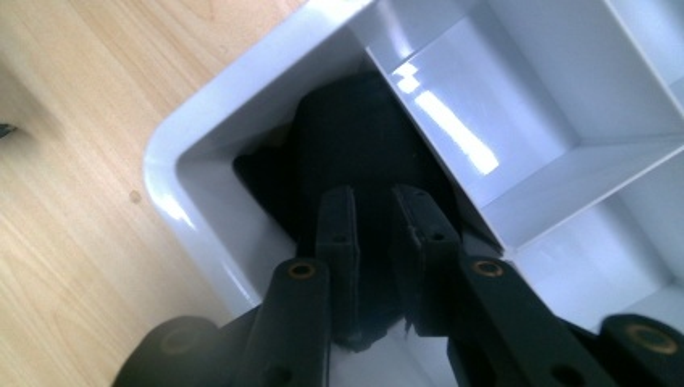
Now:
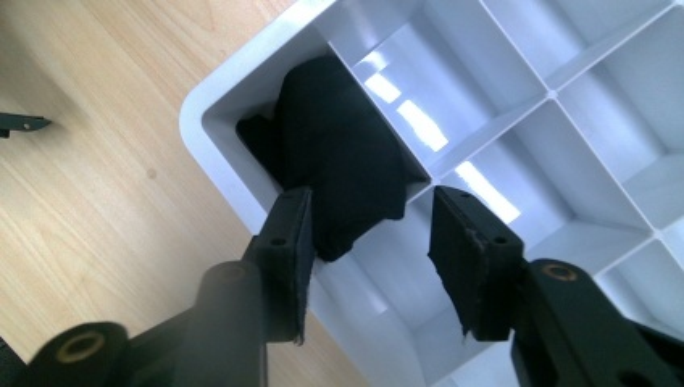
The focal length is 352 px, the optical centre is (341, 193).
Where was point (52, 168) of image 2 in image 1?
[18, 184]
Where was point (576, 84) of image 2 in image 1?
out of view
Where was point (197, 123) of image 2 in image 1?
[169, 171]
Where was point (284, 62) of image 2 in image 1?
[301, 79]
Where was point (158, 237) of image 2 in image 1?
[143, 273]
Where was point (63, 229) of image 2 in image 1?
[32, 257]
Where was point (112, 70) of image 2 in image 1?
[87, 66]
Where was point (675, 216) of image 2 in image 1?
out of view
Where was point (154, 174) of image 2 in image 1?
[137, 198]
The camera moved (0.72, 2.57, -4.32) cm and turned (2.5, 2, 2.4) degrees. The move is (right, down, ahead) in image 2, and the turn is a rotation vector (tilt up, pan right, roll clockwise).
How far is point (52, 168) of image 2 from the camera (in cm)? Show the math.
Match in image 1: (18, 184)
Lens distortion: small
Without the rotation = (18, 184) rotated by (-2.5, -2, -2.4) degrees = (-5, 214)
Shift in x = -5 - 52 = -57 px
Pixels from centre = -5 - 341 = -346 px
Depth = (focal length * move right - pixels from centre * move ahead) / shift = (352 * 0.72 - (-346) * (-4.32)) / (-57) = (253.44 - 1494.72) / (-57) = -1241.28 / (-57) = 21.8 cm
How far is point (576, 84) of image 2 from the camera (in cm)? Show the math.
Match in image 1: out of view, so can't triangulate
Depth ≈ 19.1 cm
